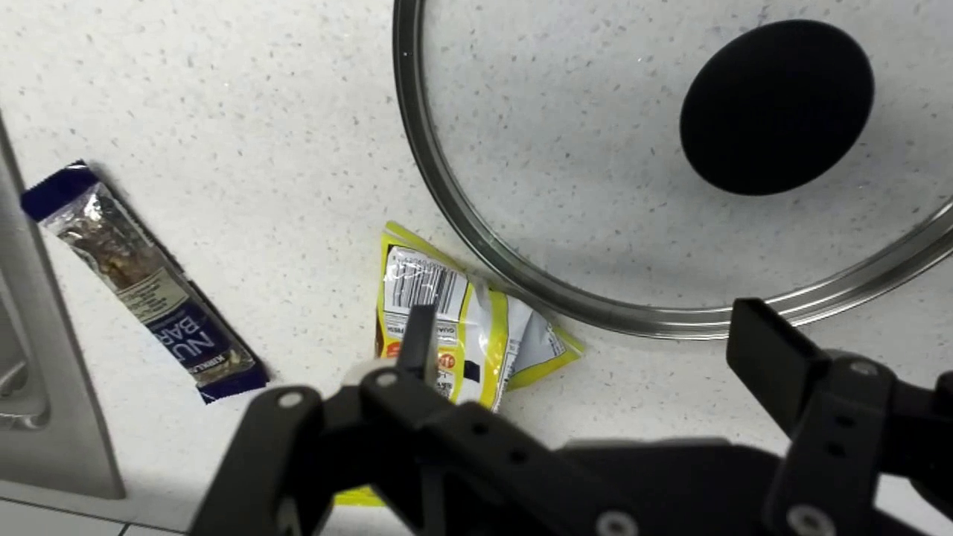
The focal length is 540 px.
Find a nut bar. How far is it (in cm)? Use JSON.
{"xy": [146, 286], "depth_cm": 30.8}
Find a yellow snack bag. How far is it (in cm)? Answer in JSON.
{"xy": [461, 308], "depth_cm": 26.9}
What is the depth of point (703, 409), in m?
0.342
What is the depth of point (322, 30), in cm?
24.3
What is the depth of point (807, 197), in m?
0.260
